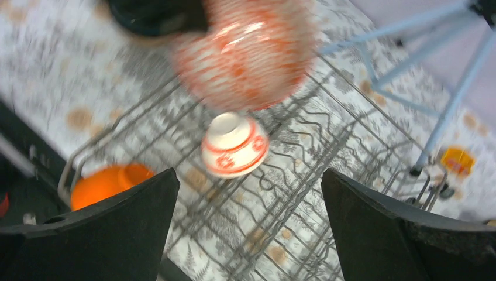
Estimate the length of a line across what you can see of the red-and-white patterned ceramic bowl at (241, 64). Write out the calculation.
True size: about 12.4 cm
Edge pixels: (173, 55), (313, 55)
Size in the image = 313 - 173 = 140 px
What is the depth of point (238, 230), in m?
0.422
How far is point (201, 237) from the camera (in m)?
0.405
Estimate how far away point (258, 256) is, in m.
0.416
